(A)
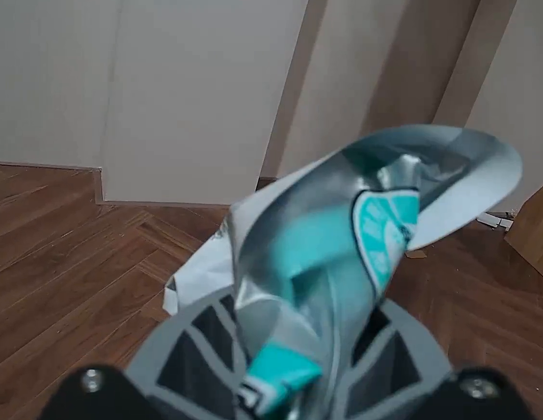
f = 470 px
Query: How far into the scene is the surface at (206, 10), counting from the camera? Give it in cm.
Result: About 122 cm.
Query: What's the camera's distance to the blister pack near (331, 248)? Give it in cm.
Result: About 11 cm.
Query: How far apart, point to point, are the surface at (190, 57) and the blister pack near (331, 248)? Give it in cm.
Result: About 127 cm.
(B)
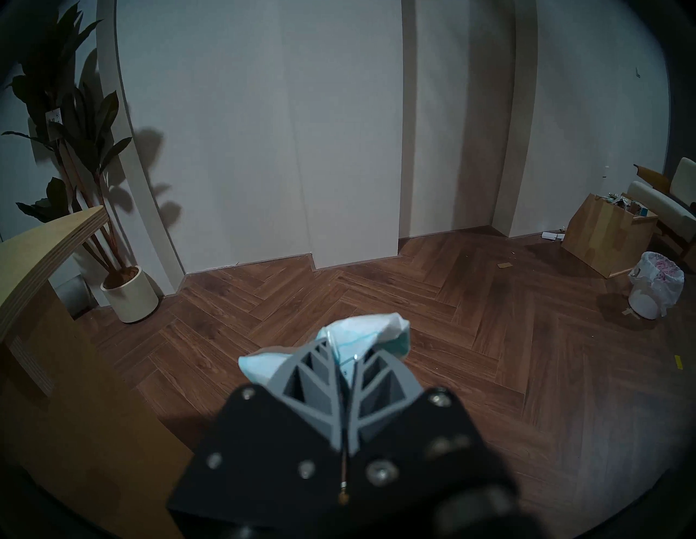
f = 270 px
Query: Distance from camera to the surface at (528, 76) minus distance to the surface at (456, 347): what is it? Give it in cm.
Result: About 22 cm.
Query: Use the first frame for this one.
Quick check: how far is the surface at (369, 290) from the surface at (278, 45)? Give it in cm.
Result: About 133 cm.
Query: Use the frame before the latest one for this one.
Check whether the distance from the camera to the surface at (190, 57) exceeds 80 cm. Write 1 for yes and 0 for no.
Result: 1
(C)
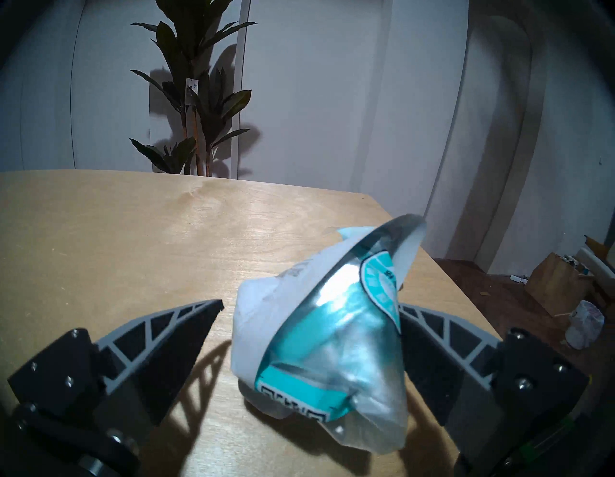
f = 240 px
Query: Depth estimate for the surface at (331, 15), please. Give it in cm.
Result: About 117 cm.
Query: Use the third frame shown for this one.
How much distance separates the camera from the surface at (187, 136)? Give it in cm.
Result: About 118 cm.
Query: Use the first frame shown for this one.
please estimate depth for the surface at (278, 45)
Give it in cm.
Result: About 134 cm.
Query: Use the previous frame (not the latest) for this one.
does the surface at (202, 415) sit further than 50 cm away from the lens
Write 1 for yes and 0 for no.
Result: 1
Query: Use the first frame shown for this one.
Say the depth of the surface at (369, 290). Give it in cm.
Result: About 11 cm.
